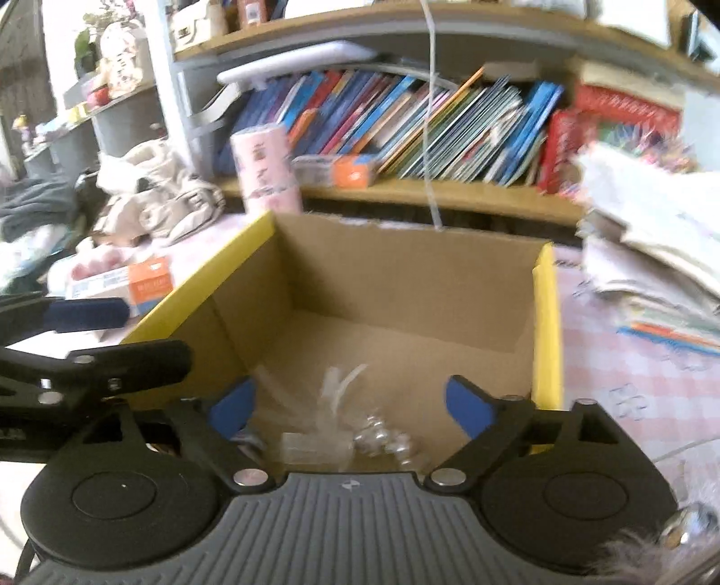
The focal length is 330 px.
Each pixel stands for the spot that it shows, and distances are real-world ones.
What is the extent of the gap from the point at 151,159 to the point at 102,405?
65.5 cm

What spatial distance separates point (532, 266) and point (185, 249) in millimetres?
511

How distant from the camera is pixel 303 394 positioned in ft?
0.916

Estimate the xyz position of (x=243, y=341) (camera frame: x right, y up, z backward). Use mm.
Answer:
(-94, -38, -292)

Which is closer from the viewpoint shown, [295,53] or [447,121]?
[295,53]

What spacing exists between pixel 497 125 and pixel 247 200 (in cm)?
40.1

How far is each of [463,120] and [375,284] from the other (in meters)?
0.333

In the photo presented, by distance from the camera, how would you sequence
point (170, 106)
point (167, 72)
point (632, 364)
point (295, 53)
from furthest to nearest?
point (170, 106) > point (167, 72) > point (295, 53) > point (632, 364)

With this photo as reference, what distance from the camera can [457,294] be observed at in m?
0.268

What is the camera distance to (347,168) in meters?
0.509

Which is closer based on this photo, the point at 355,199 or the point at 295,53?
the point at 295,53

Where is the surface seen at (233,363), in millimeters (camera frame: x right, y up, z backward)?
(-101, -57, -283)

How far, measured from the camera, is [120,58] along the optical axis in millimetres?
438

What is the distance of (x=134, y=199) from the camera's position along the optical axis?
51.4cm

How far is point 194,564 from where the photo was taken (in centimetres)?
3.3

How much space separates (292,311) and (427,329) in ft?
0.472

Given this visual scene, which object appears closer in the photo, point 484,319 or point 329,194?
point 484,319

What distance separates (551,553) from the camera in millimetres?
32

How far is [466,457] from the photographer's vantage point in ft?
0.201

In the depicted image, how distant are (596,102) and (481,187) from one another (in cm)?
25.4

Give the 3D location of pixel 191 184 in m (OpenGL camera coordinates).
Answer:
(-0.291, 0.215, -0.552)

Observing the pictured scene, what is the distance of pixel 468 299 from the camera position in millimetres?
267

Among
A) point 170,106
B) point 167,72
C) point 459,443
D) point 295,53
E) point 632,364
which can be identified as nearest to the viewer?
point 459,443
